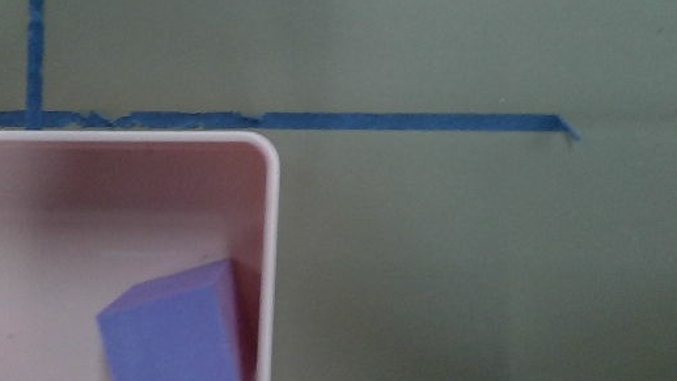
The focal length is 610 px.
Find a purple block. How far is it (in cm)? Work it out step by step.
Location: (172, 333)
Edges: (109, 364), (238, 332)
Size in pixels = sqrt((238 - 109)**2 + (364 - 332)**2) = 133 px
Real size ~ 6.2 cm
Distance from the camera = focal length * real size / size in pixels = 610 * 6.2 / 133 = 28.4 cm
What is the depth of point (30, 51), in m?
0.366
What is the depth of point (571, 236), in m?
0.350
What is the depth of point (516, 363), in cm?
34.9
